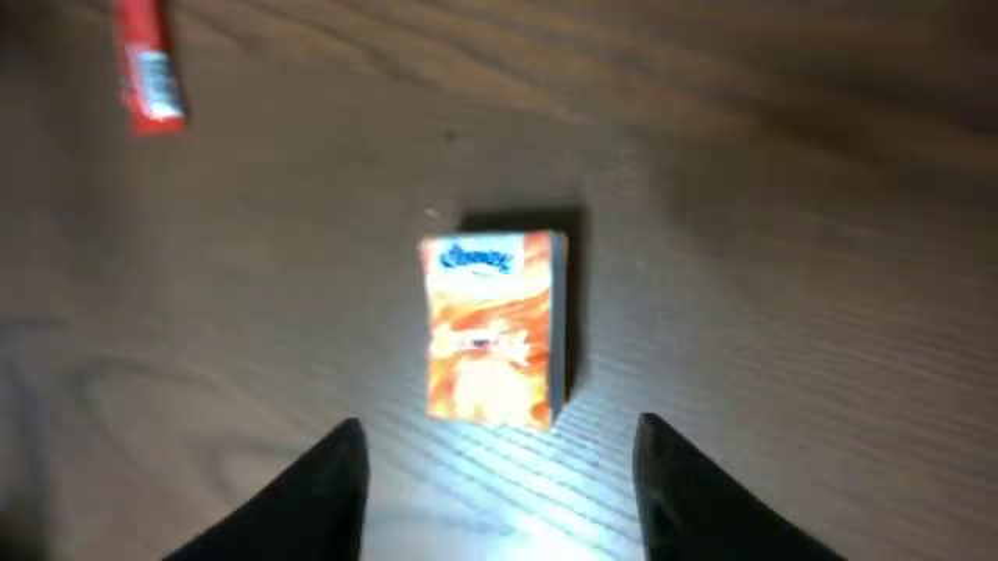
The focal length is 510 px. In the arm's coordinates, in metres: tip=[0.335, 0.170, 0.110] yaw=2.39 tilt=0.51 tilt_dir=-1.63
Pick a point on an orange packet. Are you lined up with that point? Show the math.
Orange packet: pixel (493, 273)
Spot straight below the gripper: (591, 353)
Error right in the image ~ -0.033 m
Error up in the image ~ 0.032 m
Image right, in the arm's axes = (cos(yaw), sin(yaw)) = (cos(2.39), sin(2.39)) = (-0.731, 0.683)
Image up, in the arm's axes = (-sin(yaw), cos(yaw)) = (-0.683, -0.731)
Move = error right * image right + error up * image up = -0.033 * (-0.731, 0.683) + 0.032 * (-0.683, -0.731) = (0.002, -0.046) m
New position = tip + move = (0.335, 0.170) + (0.002, -0.046) = (0.337, 0.124) m
Length of the move = sqrt(0.002**2 + (-0.046)**2) = 0.046 m
Lined up (within 0.02 m)? 0.046 >= 0.02, so no
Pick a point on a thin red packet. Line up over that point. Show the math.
Thin red packet: pixel (150, 92)
Spot straight below the gripper: (591, 353)
Error right in the image ~ -0.231 m
Error up in the image ~ 0.124 m
Image right, in the arm's axes = (cos(yaw), sin(yaw)) = (cos(2.39), sin(2.39)) = (-0.731, 0.683)
Image up, in the arm's axes = (-sin(yaw), cos(yaw)) = (-0.683, -0.731)
Move = error right * image right + error up * image up = -0.231 * (-0.731, 0.683) + 0.124 * (-0.683, -0.731) = (0.084, -0.248) m
New position = tip + move = (0.335, 0.170) + (0.084, -0.248) = (0.419, -0.078) m
Length of the move = sqrt(0.084**2 + (-0.248)**2) = 0.262 m
Lined up before the move (within 0.02 m)? 0.262 >= 0.02, so no
